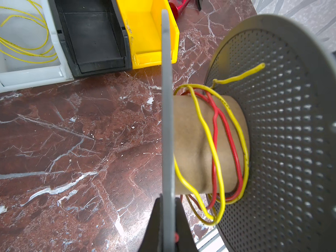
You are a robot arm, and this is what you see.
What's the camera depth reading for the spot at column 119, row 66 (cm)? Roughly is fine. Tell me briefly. 32 cm.
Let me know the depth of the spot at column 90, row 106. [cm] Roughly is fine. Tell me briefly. Depth: 32 cm.
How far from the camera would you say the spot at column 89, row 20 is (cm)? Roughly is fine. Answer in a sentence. The camera is 35 cm from the spot at column 89, row 20.
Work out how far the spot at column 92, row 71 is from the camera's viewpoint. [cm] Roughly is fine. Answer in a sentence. The spot at column 92, row 71 sits about 30 cm away.
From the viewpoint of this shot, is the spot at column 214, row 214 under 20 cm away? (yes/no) yes
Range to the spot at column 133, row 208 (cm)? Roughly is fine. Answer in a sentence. It's roughly 30 cm from the lens.
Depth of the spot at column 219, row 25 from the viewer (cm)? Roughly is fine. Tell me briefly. Maybe 49 cm.
